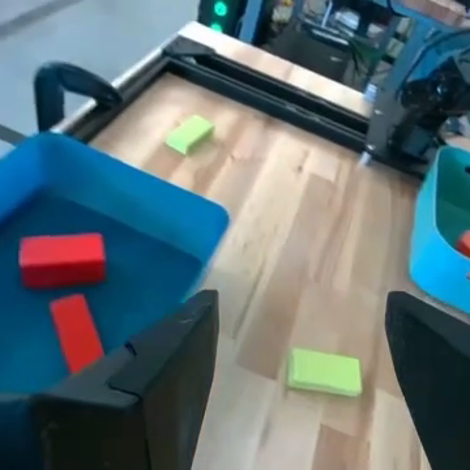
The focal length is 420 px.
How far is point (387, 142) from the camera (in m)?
0.601
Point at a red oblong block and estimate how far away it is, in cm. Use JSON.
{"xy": [81, 346], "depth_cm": 30.4}
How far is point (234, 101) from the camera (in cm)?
60.0
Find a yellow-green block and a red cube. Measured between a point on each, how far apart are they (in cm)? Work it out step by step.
Yellow-green block: at (325, 372), depth ≈ 35.1 cm
Red cube: at (62, 259), depth ≈ 32.5 cm
Difference across the image ≈ 22.8 cm
Depth difference = 35.1 - 32.5 = 2.6 cm
Distance = √(difference across the image² + depth difference²) = √(22.8² + 2.6²) = 22.9 cm
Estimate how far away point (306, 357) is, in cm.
35.7
